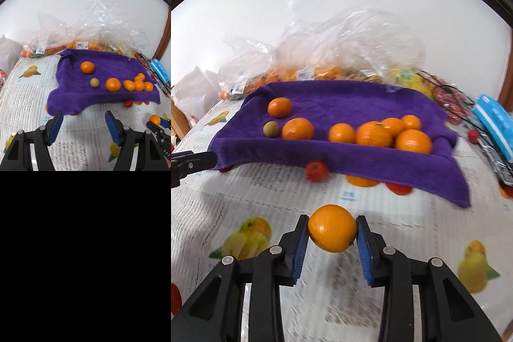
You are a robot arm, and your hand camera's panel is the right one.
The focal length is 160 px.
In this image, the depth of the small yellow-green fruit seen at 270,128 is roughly 21.7 centimetres.
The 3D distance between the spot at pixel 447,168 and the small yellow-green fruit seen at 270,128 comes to 23.7 centimetres.
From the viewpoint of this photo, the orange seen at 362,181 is 18.3 centimetres away.
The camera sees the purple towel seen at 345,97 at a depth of 30.8 centimetres.
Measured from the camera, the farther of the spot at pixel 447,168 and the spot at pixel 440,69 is the spot at pixel 440,69.
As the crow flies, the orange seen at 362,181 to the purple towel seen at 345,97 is 20.5 centimetres.
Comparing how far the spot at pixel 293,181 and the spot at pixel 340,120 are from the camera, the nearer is the spot at pixel 293,181.
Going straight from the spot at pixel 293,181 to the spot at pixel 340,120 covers 12.9 centimetres.
